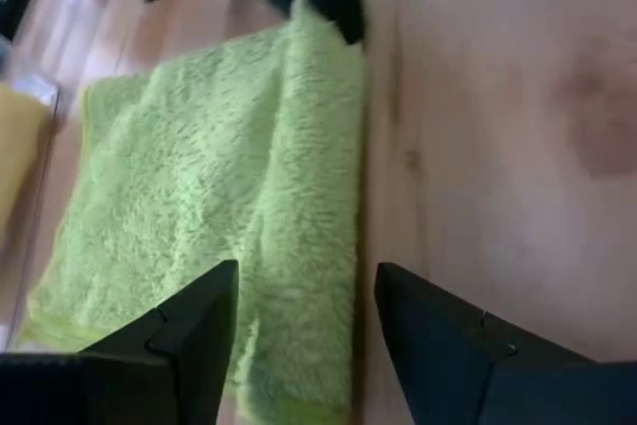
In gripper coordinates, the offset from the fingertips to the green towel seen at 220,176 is 1.3 in left, 0.7 in up and 1.9 in forward.
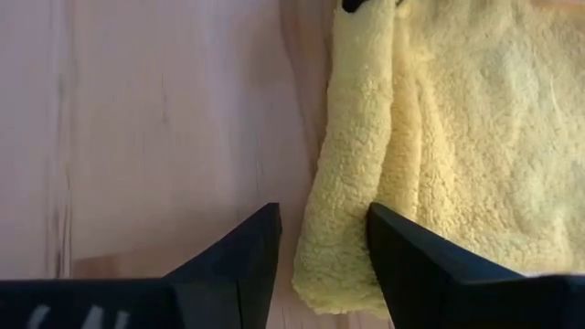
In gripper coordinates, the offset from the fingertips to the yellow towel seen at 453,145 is 2.2 in right, 0.8 in up and 1.0 in forward.
